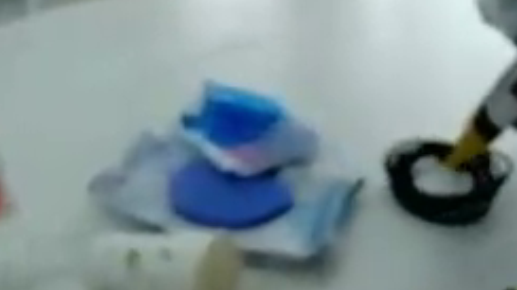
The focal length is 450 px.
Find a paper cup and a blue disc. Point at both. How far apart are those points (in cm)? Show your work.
Paper cup: pixel (168, 284), depth ≈ 22.9 cm
Blue disc: pixel (215, 200), depth ≈ 36.2 cm
Gap in the image plane ≈ 2.9 cm
Depth gap = 36.2 − 22.9 = 13.3 cm
Distance = √(gap in the image plane² + depth gap²) = √(2.9² + 13.3²) = 13.6 cm
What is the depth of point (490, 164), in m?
0.363
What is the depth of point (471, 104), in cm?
50.8
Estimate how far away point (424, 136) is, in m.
0.452
